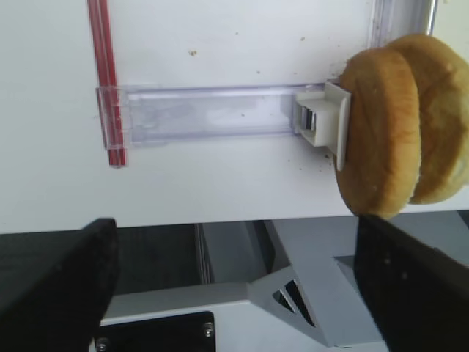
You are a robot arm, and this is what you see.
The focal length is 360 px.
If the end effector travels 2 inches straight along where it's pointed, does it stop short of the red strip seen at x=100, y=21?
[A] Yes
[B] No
A
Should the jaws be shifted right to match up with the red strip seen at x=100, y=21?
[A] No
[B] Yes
A
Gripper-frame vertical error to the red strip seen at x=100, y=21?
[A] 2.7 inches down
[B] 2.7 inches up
B
